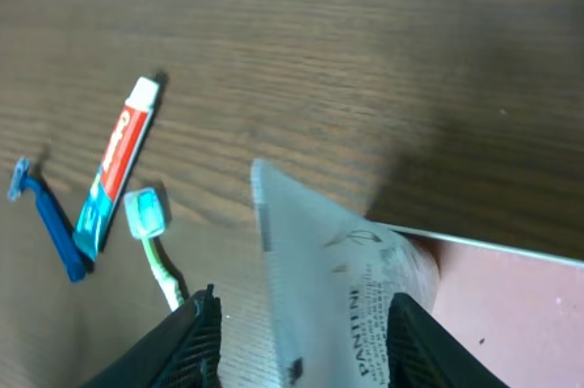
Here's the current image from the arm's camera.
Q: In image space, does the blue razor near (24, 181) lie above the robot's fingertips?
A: Yes.
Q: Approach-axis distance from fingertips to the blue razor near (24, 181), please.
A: Approx. 255 mm.
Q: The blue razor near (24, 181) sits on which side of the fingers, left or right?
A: Left.
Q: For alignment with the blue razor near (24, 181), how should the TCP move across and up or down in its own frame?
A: Left 240 mm; down 89 mm.
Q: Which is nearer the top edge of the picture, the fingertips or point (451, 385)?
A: The fingertips.
